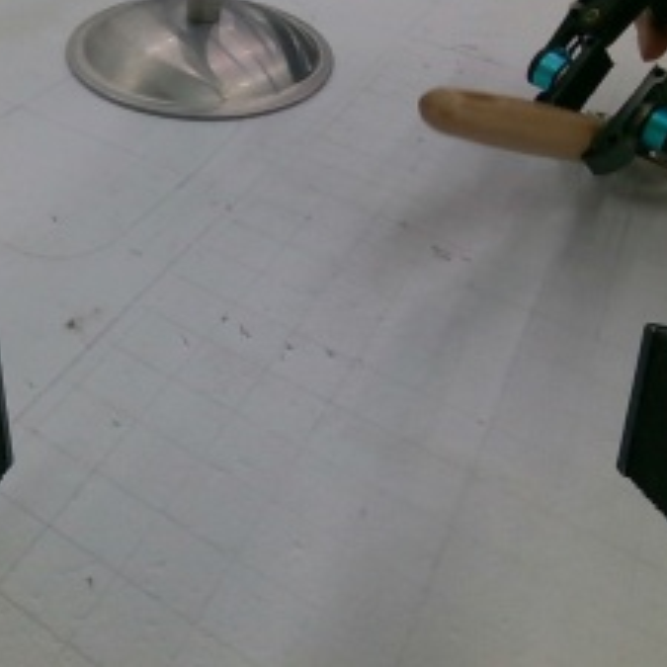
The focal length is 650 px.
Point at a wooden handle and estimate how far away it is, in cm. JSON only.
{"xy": [538, 128], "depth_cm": 23.3}
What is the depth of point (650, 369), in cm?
8.8
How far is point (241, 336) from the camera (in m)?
0.224
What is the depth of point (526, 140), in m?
0.234
